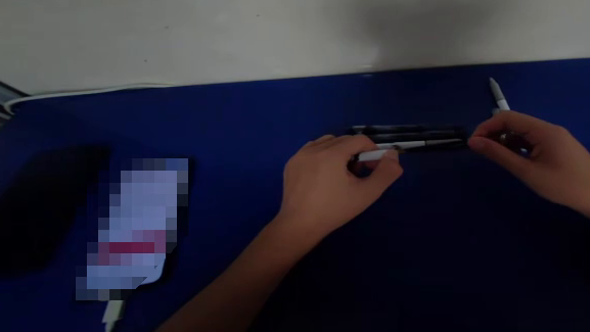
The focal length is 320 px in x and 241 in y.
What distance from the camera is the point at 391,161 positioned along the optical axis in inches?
10.50

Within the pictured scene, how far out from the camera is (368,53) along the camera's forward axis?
0.36 m

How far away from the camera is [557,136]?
0.21 meters

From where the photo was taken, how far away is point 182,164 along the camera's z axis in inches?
17.15

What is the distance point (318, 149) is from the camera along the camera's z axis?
0.28 m

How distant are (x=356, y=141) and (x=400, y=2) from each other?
0.686 feet

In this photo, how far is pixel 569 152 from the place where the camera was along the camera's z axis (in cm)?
20.6

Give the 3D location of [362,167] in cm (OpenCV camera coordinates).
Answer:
(6.3, 0.3, 30.6)

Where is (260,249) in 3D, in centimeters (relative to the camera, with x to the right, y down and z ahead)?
(-2.1, 8.3, 30.0)

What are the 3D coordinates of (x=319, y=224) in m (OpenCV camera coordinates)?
(0.023, 0.061, 0.284)

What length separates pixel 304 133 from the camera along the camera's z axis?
1.300 feet

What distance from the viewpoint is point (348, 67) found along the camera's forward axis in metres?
0.39

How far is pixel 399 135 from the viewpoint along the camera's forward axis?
352mm
